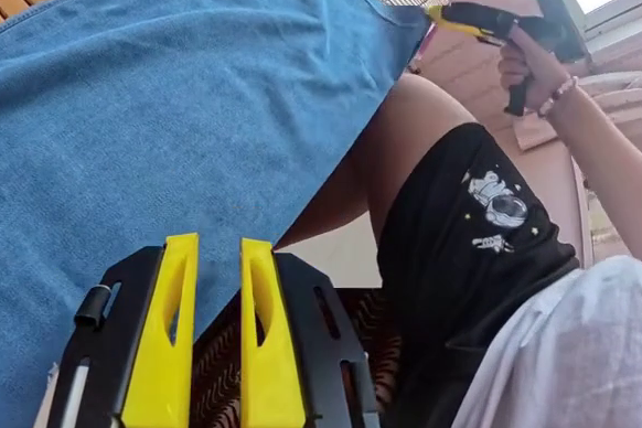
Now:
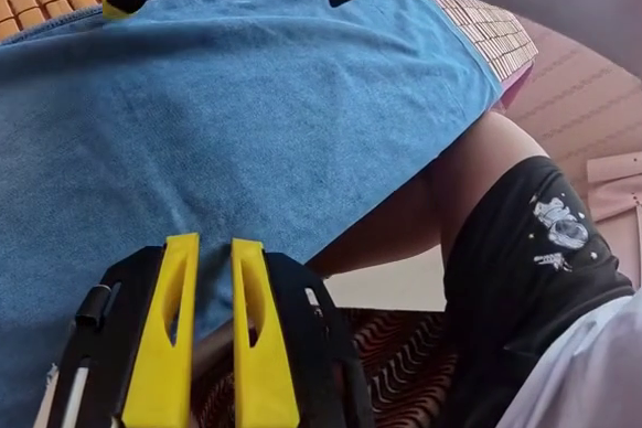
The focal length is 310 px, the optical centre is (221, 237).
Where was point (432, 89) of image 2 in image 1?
[344, 66]
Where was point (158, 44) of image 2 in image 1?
[14, 92]
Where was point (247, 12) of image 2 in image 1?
[118, 21]
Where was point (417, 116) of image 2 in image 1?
[330, 102]
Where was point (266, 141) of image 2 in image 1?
[155, 186]
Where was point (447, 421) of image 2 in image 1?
[405, 416]
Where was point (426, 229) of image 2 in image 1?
[353, 202]
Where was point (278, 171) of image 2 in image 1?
[174, 219]
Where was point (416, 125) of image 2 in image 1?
[329, 113]
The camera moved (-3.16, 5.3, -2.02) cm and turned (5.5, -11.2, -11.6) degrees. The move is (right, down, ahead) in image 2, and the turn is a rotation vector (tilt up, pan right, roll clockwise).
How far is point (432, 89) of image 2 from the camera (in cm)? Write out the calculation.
Match in image 1: (344, 66)
Lens distortion: too large to triangulate
Estimated depth ≈ 29.7 cm
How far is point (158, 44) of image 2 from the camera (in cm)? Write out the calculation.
Match in image 1: (14, 92)
Lens distortion: too large to triangulate
Estimated depth ≈ 22.0 cm
